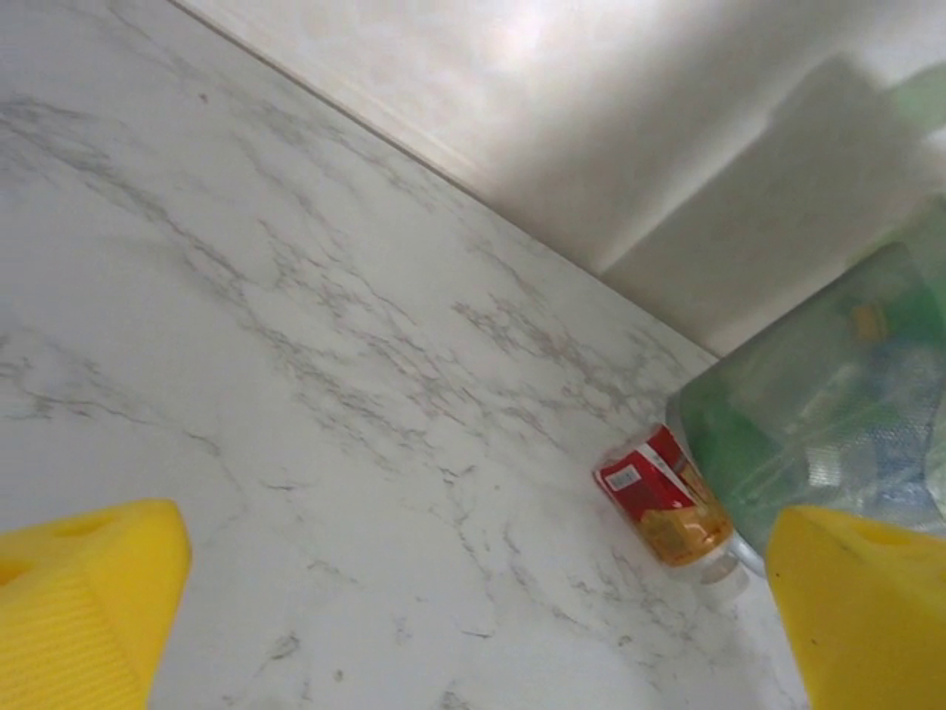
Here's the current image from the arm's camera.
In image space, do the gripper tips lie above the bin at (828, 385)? no
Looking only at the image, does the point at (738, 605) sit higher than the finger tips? no
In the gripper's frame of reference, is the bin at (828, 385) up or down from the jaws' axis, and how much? 168 mm down
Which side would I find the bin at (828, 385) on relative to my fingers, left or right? right
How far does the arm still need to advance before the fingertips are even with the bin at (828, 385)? approximately 311 mm
